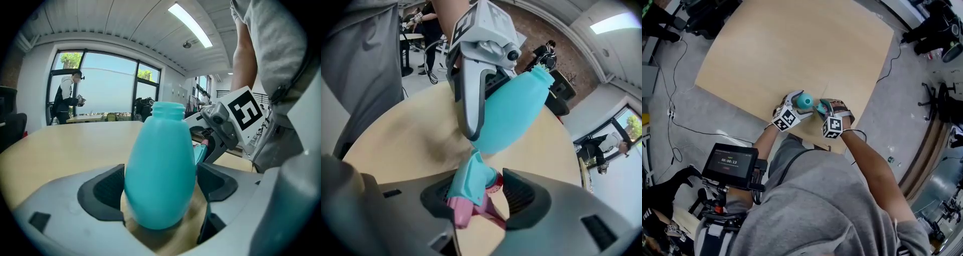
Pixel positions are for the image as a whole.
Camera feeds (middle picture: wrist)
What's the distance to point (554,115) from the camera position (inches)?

23.5 inches

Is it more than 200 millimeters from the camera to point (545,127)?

yes

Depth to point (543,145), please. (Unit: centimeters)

30.6 centimeters

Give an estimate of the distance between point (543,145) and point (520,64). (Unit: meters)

2.853 meters

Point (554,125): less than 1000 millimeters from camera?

yes

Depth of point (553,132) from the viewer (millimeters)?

418 millimeters

